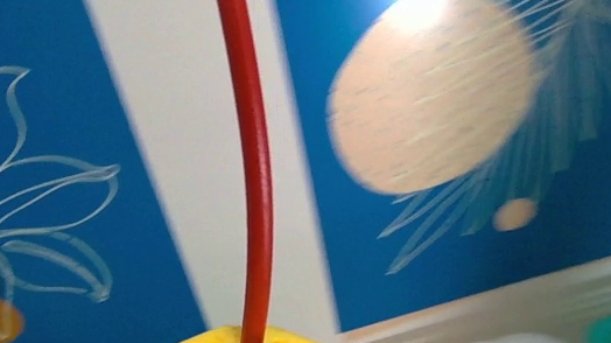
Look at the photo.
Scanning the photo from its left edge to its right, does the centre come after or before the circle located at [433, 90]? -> before
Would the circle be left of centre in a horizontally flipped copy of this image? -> yes
